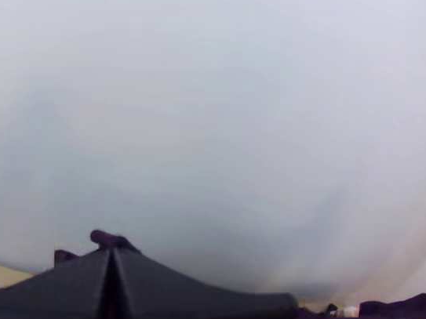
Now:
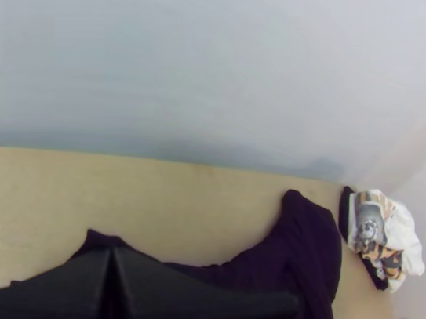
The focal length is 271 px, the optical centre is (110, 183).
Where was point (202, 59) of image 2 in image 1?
[205, 242]
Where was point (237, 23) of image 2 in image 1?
[230, 219]
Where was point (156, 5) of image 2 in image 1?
[175, 214]
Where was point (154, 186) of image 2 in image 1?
hidden
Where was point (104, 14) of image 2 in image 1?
[142, 219]
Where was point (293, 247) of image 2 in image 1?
out of view
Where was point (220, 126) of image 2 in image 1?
[218, 279]
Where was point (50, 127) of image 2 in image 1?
hidden
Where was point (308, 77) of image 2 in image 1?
[290, 240]
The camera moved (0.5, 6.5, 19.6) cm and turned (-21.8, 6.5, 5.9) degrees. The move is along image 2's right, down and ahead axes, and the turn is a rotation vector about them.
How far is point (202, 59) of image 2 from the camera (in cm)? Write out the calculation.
Match in image 1: (205, 242)
Lens distortion: too large to triangulate
Estimated depth ≈ 30.8 cm
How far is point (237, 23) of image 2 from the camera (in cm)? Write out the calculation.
Match in image 1: (230, 219)
Lens distortion: too large to triangulate
Estimated depth ≈ 26.3 cm
